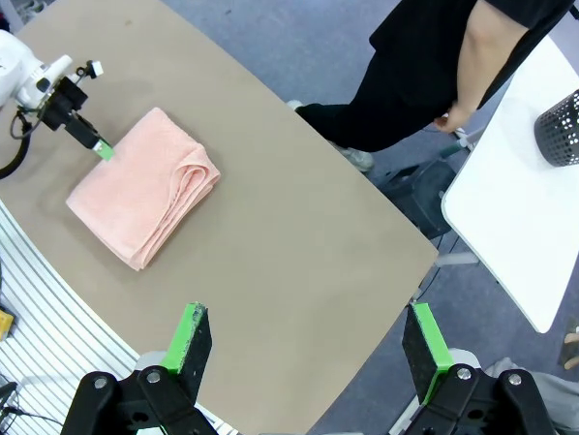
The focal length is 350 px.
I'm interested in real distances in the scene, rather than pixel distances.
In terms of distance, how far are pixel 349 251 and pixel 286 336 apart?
8.81 inches

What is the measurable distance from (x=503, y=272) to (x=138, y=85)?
104.7 cm

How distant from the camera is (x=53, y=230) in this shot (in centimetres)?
60.5

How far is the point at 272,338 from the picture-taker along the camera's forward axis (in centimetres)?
67.6

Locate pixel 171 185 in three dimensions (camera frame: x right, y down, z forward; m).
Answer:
(-0.217, -0.059, 0.622)

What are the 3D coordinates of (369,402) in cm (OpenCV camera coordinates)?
(41.0, 95.3, 160.4)

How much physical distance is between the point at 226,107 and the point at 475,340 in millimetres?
1882

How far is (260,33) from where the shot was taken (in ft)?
5.768

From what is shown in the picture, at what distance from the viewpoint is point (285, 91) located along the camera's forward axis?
5.680 feet

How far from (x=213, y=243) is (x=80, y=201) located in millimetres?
278

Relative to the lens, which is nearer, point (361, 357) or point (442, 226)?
point (361, 357)

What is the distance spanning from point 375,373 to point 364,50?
1.816 m

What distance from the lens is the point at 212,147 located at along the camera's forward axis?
708 millimetres

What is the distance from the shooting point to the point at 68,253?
0.606 metres

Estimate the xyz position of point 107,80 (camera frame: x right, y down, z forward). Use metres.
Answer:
(-0.409, -0.308, 0.675)

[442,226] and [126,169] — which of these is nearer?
[126,169]

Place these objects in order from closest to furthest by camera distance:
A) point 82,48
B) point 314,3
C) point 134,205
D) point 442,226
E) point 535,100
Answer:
point 134,205 → point 82,48 → point 535,100 → point 442,226 → point 314,3

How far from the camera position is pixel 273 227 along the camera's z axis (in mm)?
712

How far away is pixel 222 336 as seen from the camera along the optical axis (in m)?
0.654

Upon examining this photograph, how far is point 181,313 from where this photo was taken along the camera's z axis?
0.643 m

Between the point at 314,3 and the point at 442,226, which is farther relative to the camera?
the point at 314,3

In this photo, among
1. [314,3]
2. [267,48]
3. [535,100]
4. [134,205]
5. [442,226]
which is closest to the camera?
[134,205]

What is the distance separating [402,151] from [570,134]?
1100mm
